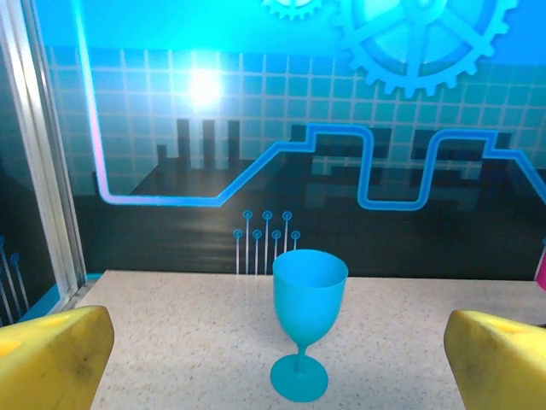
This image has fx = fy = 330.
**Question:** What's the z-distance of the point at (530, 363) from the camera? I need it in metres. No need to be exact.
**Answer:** ~0.06 m

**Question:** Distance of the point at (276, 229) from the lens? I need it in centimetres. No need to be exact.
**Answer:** ~64 cm

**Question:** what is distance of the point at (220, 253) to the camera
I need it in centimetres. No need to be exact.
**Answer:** ~65 cm

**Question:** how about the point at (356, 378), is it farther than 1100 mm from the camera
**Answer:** no

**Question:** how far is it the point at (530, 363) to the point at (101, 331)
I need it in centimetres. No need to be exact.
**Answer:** ~10 cm

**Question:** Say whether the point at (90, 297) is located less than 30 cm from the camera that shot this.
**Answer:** no

